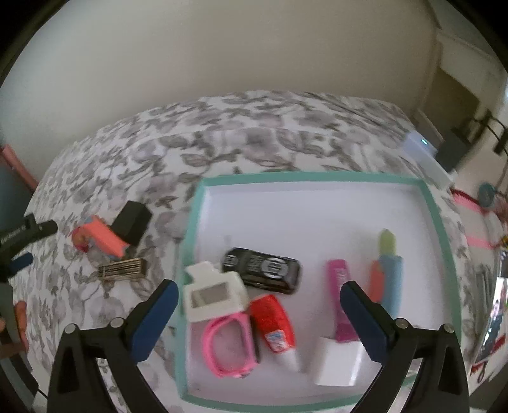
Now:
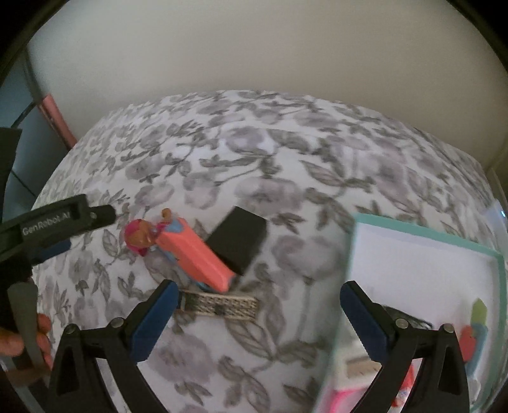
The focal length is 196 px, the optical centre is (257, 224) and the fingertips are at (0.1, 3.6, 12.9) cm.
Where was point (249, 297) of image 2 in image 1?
[135, 258]
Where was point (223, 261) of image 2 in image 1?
[120, 237]
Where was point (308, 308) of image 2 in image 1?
[177, 260]
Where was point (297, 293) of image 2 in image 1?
[170, 251]
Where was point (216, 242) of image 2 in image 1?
[116, 226]
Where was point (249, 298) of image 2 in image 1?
[136, 259]
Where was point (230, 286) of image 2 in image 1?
[129, 255]
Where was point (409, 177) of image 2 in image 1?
[279, 136]
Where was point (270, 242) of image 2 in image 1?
[154, 219]
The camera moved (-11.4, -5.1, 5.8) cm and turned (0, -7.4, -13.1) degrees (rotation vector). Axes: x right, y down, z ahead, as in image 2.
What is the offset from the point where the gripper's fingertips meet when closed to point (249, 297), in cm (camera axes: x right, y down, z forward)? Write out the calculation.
Match in image 1: (135, 258)
Lens distortion: too large to triangulate
Estimated depth ≈ 15.3 cm
Right of the camera ≈ -0.7 cm
Down from the camera ≈ 6.1 cm
From the fingertips = (right, down, depth) - fingertips = (-0.7, 6.1, 15.3) - (0.1, 3.6, 12.9) = (-0.8, 2.5, 2.4) cm
Is that point where the fingertips would close? no
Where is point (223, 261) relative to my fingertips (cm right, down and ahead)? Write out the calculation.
Match in image 1: (120, 237)
Lens distortion: too large to triangulate
Estimated depth ≈ 16.1 cm
Right of the camera = (x - centre x) × depth / focal length = (223 - 257) × 16.1 / 196 = -2.8 cm
Down from the camera = (y - centre y) × depth / focal length = (261 - 224) × 16.1 / 196 = 3.0 cm
From the fingertips = (right, down, depth) - fingertips = (-2.8, 3.0, 16.1) - (0.1, 3.6, 12.9) = (-2.9, -0.6, 3.2) cm
Is that point where the fingertips would close? no
